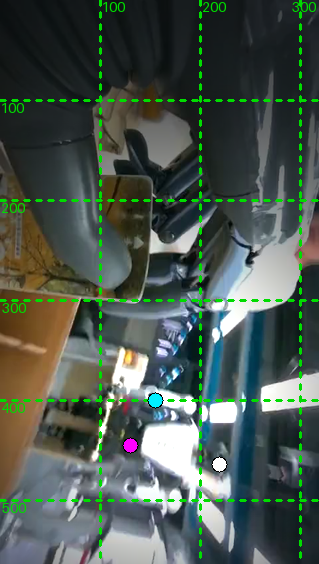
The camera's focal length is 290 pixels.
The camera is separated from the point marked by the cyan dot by 2.01 meters.
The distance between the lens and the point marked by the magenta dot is 1.94 meters.
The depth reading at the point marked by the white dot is 1.96 meters.
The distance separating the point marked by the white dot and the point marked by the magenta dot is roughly 0.62 meters.
